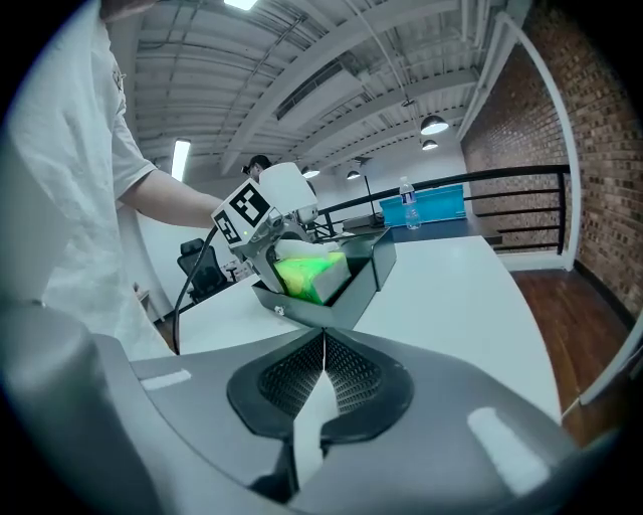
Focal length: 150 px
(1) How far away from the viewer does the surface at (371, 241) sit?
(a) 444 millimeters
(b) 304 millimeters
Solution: b
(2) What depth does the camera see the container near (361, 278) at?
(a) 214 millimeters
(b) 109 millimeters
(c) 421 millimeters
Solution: a
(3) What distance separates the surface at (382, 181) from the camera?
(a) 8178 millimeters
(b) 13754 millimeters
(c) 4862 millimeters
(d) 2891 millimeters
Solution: c
